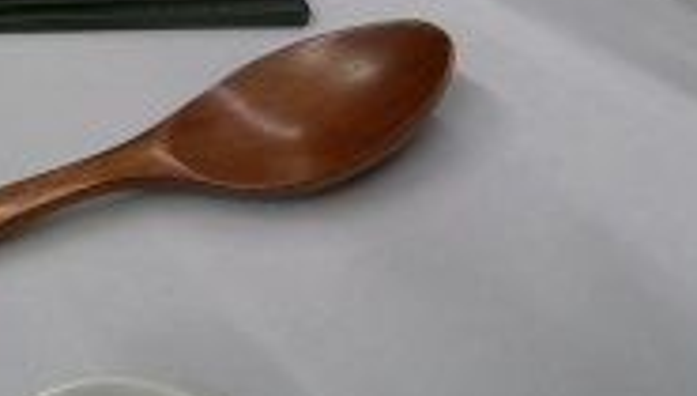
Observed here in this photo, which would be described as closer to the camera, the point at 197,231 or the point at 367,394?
the point at 367,394

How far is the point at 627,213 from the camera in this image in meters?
0.174

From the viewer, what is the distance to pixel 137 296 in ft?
0.552

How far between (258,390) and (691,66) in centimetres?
12.6

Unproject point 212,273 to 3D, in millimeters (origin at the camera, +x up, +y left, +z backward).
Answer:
(-16, 29, -171)

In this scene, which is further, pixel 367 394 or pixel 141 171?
pixel 141 171

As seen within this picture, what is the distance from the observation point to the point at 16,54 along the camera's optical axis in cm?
21.8

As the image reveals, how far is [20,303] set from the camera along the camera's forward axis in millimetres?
168

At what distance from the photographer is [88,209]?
0.600 ft

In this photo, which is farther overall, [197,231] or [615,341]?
[197,231]

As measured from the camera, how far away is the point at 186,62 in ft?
0.689

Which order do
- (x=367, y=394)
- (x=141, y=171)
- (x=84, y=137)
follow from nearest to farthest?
1. (x=367, y=394)
2. (x=141, y=171)
3. (x=84, y=137)

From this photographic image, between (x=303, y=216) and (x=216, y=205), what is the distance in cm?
2.0

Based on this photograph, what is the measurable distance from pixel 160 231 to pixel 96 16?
0.075 metres

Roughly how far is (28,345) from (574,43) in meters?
0.144

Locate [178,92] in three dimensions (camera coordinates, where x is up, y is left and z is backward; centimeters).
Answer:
(2.7, 4.3, -20.4)

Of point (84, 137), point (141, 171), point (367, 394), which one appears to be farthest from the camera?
point (84, 137)

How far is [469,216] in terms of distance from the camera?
0.576 ft

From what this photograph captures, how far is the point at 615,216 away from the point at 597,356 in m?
0.032

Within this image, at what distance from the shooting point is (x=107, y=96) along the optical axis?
204 mm

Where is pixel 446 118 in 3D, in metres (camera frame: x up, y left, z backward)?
(0.019, -0.022, -0.193)

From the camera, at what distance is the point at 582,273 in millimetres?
166

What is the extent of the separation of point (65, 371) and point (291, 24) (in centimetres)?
10.6
